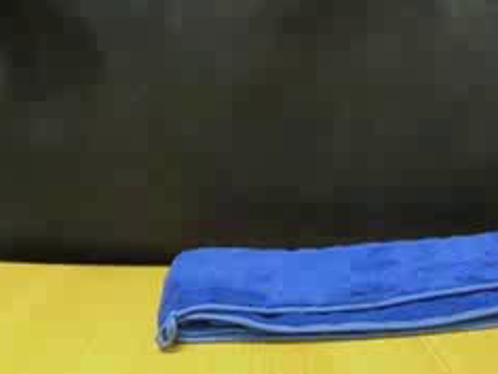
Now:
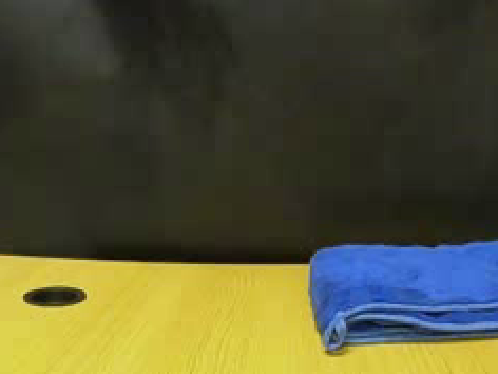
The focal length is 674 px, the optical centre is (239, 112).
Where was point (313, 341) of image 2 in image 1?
[151, 339]
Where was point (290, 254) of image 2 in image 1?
[159, 256]
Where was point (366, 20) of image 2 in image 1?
[229, 29]
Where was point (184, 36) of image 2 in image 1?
[56, 47]
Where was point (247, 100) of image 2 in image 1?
[114, 107]
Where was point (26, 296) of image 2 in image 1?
out of view
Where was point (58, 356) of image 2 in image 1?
out of view
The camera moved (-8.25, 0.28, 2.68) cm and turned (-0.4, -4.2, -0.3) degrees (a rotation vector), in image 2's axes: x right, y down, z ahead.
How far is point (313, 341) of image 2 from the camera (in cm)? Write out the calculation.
Same point in image 1: (151, 339)
Lens distortion: too large to triangulate
Depth ≈ 44.7 cm
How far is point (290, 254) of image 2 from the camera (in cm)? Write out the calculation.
Same point in image 1: (159, 256)
Lens distortion: too large to triangulate
Depth ≈ 65.2 cm
